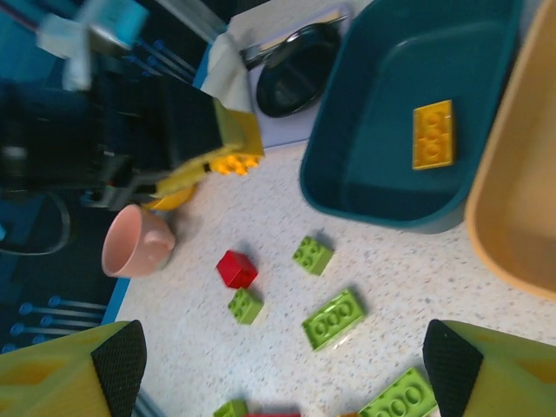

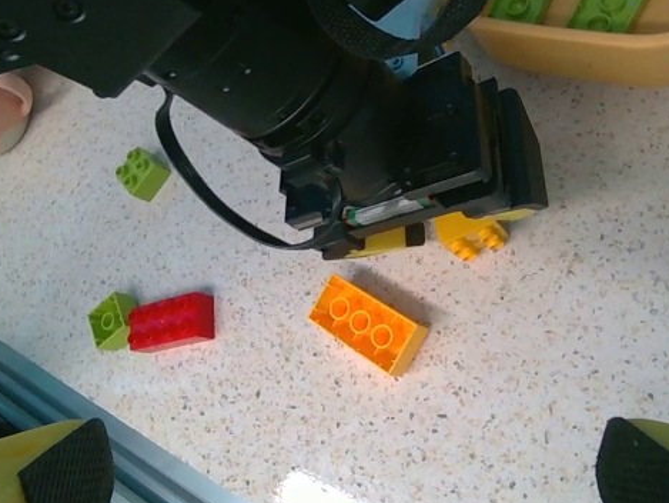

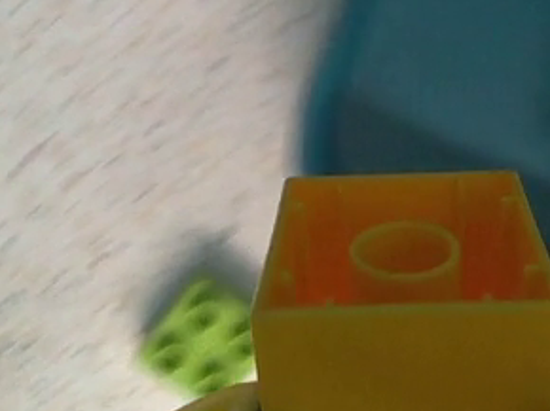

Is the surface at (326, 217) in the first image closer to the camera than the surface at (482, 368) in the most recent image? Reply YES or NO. NO
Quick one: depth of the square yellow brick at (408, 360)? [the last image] Approximately 7.5 cm
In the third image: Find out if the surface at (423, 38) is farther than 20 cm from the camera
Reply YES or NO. YES
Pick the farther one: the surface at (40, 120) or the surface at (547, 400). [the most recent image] The surface at (40, 120)
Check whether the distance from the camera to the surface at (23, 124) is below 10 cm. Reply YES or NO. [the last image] NO
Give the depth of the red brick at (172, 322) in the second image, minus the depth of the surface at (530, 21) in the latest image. 15.0 cm
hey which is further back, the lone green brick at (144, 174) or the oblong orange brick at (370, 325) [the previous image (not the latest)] The lone green brick
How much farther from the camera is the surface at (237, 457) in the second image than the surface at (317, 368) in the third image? 28.5 cm
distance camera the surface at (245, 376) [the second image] Approximately 37.4 cm
